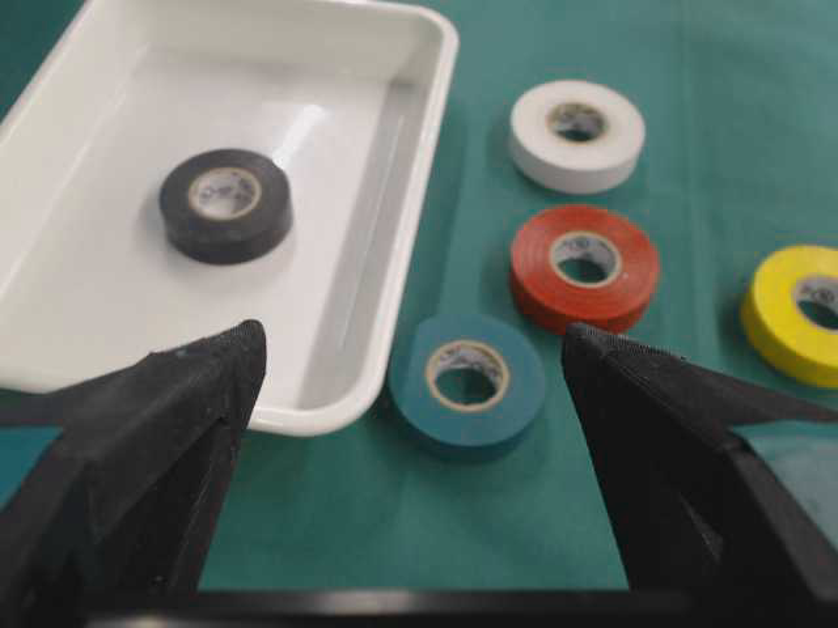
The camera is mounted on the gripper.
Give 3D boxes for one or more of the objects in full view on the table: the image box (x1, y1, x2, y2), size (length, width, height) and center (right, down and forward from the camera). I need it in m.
1. blue tape roll: [389, 315, 545, 459], [0.067, 0.067, 0.020], [0.021, 0.035, 0.375] m
2. white tape roll: [509, 81, 646, 194], [0.073, 0.073, 0.020], [0.089, -0.100, 0.477] m

